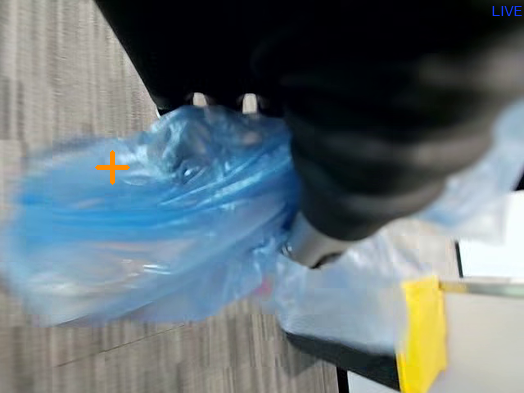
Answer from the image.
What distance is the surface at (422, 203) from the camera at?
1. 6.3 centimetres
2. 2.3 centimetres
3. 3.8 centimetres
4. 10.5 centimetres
1
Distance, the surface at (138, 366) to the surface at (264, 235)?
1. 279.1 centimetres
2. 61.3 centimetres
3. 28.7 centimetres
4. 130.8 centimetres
2
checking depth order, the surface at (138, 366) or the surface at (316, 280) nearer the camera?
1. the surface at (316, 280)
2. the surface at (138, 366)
1
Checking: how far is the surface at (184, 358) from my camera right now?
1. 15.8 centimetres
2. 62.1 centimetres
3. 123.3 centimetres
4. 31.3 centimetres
2
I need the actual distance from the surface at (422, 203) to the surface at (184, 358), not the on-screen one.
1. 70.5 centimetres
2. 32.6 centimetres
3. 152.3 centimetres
1
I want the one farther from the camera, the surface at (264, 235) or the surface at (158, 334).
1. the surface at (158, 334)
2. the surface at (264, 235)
1
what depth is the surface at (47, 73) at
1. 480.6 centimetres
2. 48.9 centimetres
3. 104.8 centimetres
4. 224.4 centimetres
2
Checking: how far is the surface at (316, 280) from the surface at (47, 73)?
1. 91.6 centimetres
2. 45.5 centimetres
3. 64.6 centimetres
3
